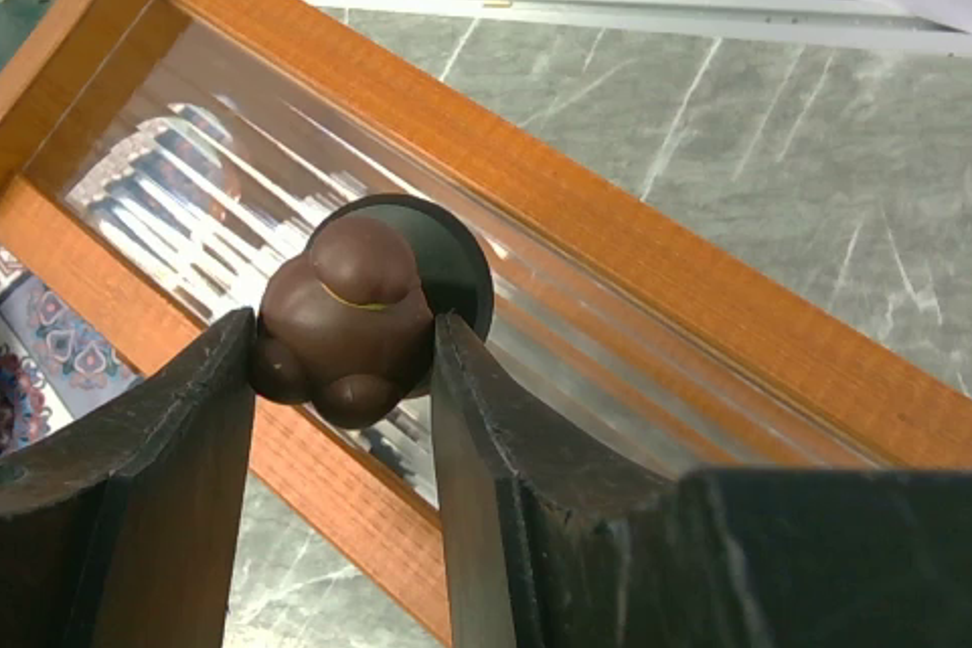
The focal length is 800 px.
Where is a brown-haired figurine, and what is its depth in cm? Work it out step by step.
Location: (343, 345)
Edges: (314, 408), (388, 226)
Size in pixels = √((388 - 314)² + (408 - 226)²) = 196 px
Real size ≈ 3.4 cm
Distance = focal length · real size / size in pixels = 800 · 3.4 / 196 = 13.9 cm
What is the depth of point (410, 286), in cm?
13.5
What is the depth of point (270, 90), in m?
0.221
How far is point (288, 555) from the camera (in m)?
0.475
